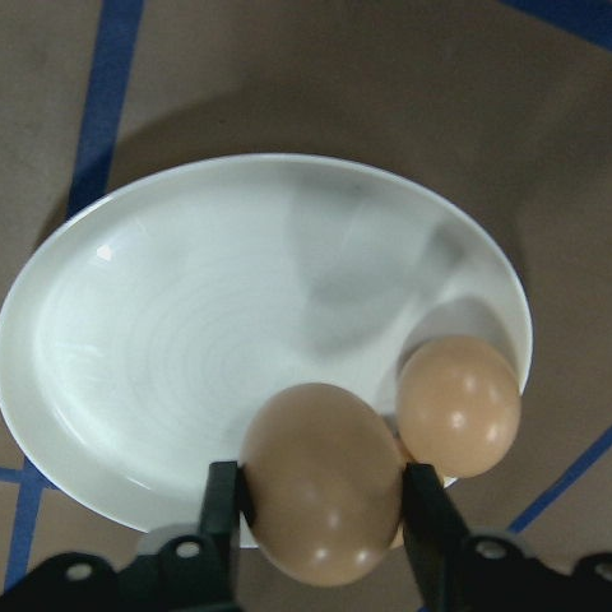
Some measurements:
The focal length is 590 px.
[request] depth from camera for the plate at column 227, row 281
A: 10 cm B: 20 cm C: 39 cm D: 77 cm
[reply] B: 20 cm
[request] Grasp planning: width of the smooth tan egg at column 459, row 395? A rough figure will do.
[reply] 4 cm
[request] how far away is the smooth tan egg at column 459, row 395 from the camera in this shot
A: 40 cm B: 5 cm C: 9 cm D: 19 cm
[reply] D: 19 cm
